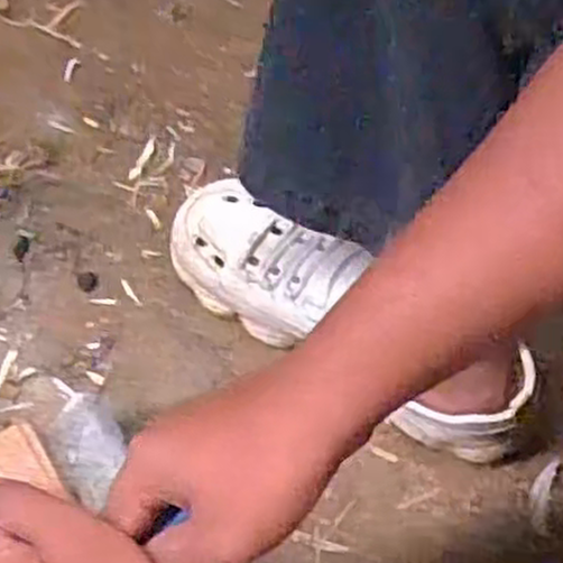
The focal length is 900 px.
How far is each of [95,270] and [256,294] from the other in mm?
143

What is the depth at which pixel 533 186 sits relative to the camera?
0.30m

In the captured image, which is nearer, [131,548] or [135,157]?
[131,548]

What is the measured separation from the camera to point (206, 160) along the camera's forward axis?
2.350 feet

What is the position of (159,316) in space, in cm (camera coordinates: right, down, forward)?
(-9.2, 2.7, 66.9)

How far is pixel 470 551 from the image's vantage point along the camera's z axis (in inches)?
24.75

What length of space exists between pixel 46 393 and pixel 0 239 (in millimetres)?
127

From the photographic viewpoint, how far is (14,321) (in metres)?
0.67

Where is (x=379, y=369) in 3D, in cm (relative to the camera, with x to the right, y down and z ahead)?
(3.6, 3.2, 32.8)

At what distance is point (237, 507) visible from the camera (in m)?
0.36

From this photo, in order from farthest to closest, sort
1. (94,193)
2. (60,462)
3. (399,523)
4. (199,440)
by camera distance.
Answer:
(94,193) > (399,523) > (60,462) > (199,440)

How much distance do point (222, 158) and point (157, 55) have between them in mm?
107

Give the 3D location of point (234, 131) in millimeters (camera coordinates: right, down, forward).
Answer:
(-38, -121, 728)

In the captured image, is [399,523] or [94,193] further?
[94,193]

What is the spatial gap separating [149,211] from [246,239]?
0.11m

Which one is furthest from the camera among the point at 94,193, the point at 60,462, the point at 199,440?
the point at 94,193

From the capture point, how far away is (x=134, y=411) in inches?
25.48

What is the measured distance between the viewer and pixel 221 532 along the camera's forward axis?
0.36 m

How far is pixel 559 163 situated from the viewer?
0.971ft

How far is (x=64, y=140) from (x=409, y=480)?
373 mm

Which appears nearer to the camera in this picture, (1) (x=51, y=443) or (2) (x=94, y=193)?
(1) (x=51, y=443)

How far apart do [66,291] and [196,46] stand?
0.780 ft

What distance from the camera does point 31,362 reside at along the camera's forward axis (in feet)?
2.15
